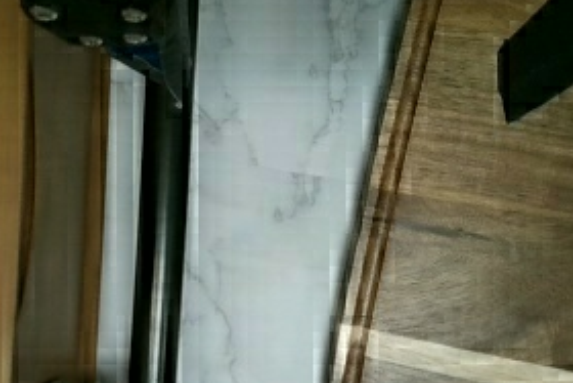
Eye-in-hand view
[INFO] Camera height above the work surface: 13.7 inches
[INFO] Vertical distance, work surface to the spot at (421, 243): 0.6 inches
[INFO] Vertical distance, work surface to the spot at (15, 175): 5.0 inches
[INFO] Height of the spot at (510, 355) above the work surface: 0.6 inches
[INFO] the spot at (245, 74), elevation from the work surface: 0.0 inches
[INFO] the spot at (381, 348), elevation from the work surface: 0.6 inches
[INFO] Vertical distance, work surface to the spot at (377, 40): 0.0 inches
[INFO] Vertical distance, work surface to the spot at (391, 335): 0.6 inches
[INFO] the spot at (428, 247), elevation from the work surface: 0.6 inches
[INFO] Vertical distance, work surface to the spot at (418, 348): 0.6 inches
